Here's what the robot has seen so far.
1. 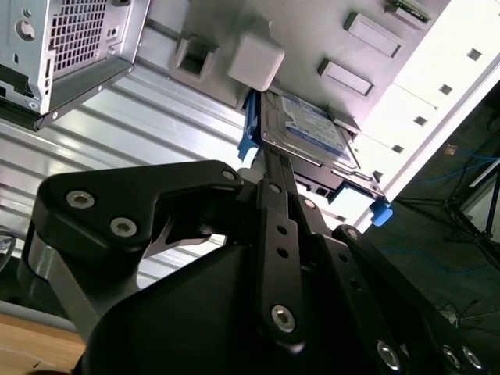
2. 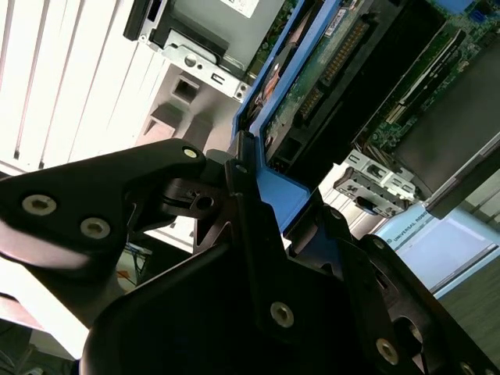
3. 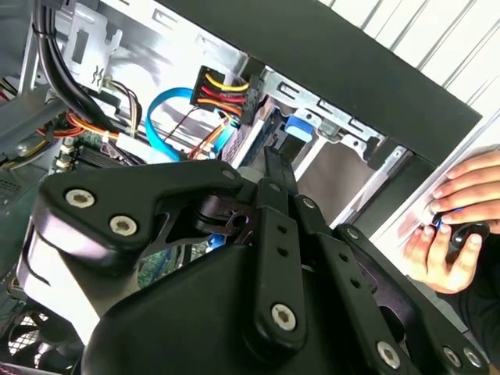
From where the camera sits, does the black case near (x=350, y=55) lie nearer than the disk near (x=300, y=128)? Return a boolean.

True

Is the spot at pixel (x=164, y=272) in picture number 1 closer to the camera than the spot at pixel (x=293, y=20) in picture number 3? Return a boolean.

False

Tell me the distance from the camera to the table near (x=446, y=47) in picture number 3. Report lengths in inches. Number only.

12.3

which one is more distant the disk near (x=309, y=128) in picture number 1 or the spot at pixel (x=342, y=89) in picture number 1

spot at pixel (x=342, y=89) in picture number 1

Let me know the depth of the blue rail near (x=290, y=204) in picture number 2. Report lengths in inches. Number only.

5.3

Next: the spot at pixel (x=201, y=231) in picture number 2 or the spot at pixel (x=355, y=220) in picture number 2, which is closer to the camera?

spot at pixel (x=201, y=231) in picture number 2

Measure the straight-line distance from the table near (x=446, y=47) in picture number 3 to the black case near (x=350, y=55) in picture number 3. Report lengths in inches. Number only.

9.2

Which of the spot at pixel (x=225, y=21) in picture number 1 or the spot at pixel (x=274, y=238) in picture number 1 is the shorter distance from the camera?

spot at pixel (x=274, y=238) in picture number 1

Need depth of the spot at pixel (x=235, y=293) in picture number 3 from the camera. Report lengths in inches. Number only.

2.9

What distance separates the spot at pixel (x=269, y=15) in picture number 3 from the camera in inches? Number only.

5.6

